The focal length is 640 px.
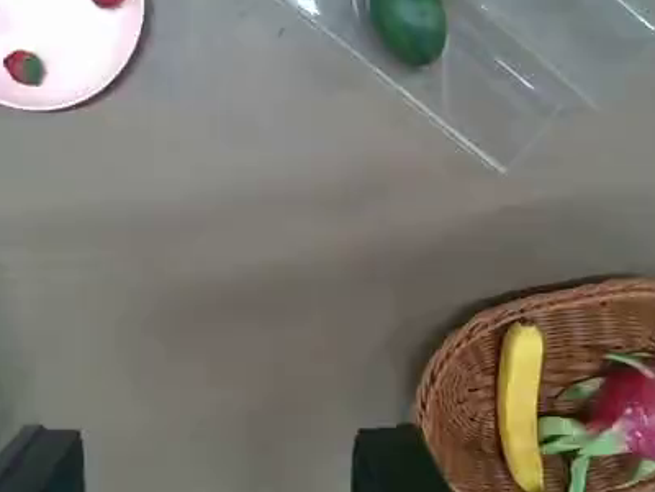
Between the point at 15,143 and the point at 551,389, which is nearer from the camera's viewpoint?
the point at 15,143

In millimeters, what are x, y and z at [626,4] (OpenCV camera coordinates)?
(284, -232, 630)

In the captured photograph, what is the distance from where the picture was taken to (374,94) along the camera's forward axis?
0.618 meters

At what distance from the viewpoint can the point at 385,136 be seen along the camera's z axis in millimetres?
630

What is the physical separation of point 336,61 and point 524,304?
11.54 inches

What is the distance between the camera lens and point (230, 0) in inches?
22.73

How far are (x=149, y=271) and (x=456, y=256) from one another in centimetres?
31.6

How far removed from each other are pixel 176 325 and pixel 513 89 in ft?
1.354

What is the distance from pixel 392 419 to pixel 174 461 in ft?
0.807

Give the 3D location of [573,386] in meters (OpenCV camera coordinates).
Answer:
(0.264, 0.151, 0.713)

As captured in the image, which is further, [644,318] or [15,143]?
[644,318]

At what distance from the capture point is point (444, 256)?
67.2cm

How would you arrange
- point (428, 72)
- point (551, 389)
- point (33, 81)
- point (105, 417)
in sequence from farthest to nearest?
1. point (551, 389)
2. point (105, 417)
3. point (428, 72)
4. point (33, 81)

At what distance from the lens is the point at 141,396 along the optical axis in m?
0.666

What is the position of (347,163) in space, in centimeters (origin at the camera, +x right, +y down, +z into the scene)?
(1.9, -8.2, 63.2)

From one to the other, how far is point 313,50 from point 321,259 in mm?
207

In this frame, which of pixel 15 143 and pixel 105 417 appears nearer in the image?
pixel 15 143

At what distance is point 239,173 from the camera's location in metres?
0.619

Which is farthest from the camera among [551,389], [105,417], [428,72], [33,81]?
[551,389]

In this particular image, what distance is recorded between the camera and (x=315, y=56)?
1.972 feet

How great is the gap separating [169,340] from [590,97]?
49.0 cm

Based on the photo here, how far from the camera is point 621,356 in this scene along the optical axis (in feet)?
2.238

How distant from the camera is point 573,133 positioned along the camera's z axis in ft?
2.154
